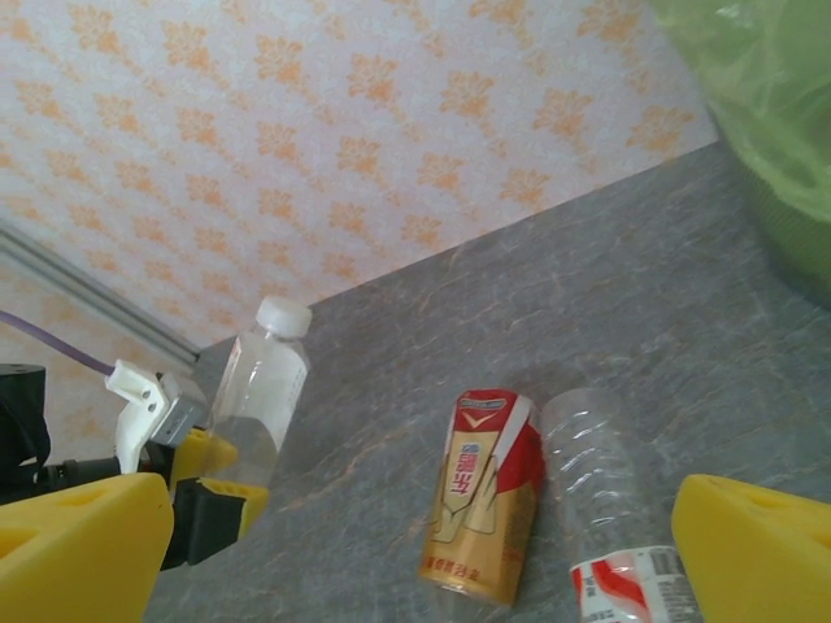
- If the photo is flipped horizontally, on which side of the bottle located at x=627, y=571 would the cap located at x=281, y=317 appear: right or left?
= right
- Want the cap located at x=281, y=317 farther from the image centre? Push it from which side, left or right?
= right
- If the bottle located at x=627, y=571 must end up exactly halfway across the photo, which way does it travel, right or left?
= left
